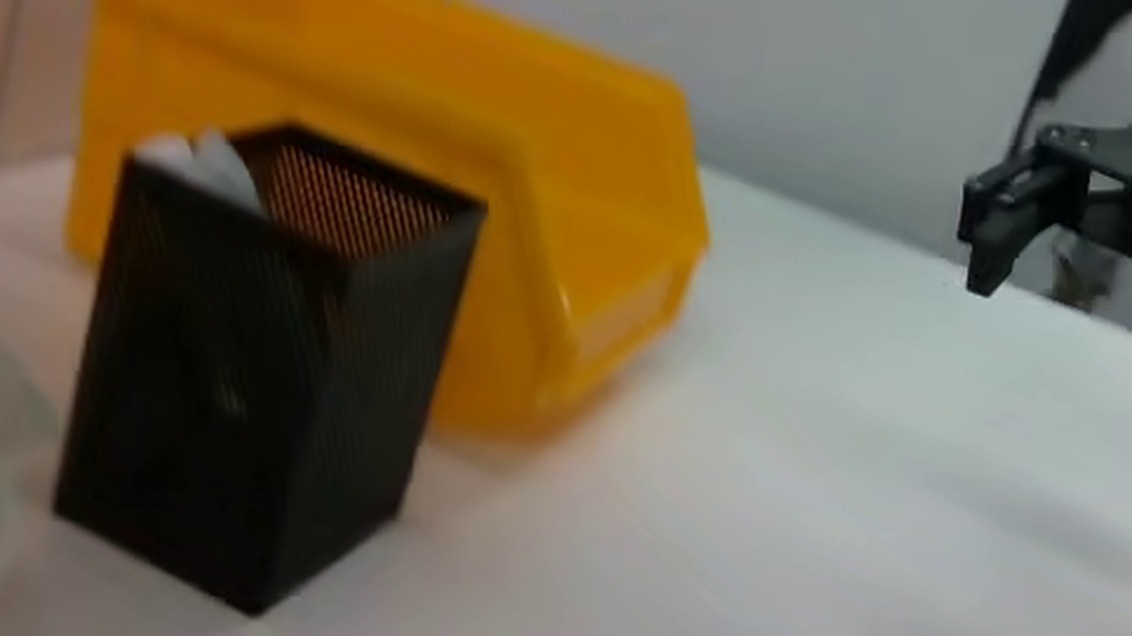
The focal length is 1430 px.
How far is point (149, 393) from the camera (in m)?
0.384
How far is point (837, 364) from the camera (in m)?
0.674
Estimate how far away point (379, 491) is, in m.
0.429
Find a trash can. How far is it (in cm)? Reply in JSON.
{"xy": [264, 353], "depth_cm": 37.1}
